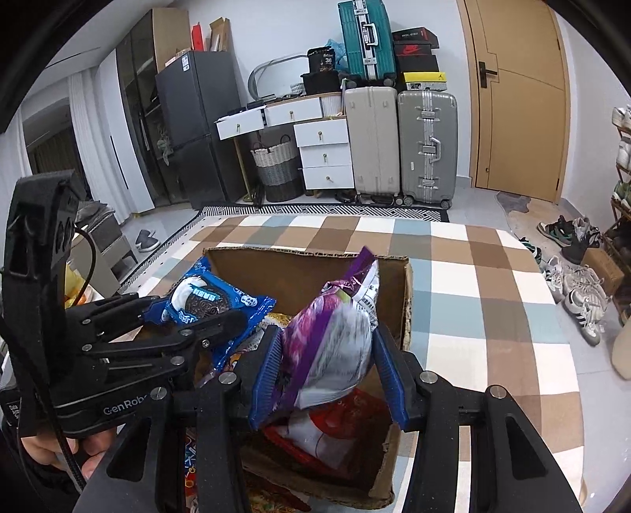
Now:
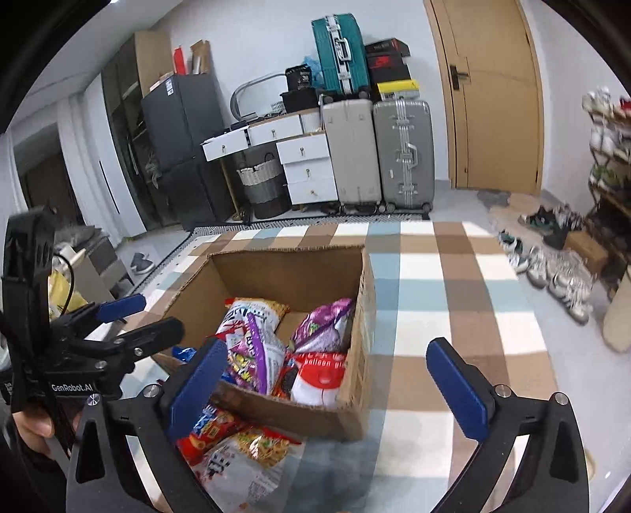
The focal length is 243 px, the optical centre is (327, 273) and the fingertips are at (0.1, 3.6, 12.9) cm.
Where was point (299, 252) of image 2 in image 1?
[321, 257]
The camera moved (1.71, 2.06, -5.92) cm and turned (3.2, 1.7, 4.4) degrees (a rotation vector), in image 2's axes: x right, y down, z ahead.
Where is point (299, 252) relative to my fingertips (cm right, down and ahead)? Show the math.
Match in image 1: (321, 257)
Lens distortion: small
Without the rotation = (321, 257) rotated by (-3.2, -1.7, -4.4) degrees = (313, 271)
Disparity in y = 271 − 252 = 19 px
Pixels from centre = 271 − 273 = -2 px
Depth = (focal length × move down − pixels from centre × move ahead) ÷ disparity = (243 × 2.06 − (-2) × (-5.92)) ÷ 19 = (500.58 − 11.84) ÷ 19 = 488.74 ÷ 19 = 25.7 cm
Right of the camera = (x − centre x) × depth ÷ focal length = (299 − 327) × 25.7 ÷ 243 = -3.0 cm
Down from the camera = (y − centre y) × depth ÷ focal length = (252 − 273) × 25.7 ÷ 243 = -2.2 cm
From the fingertips = (right, down, depth) − fingertips = (-3.0, -2.2, 25.7) − (0.1, 3.6, 12.9) = (-3.1, -5.8, 12.8) cm
Between the fingers? no
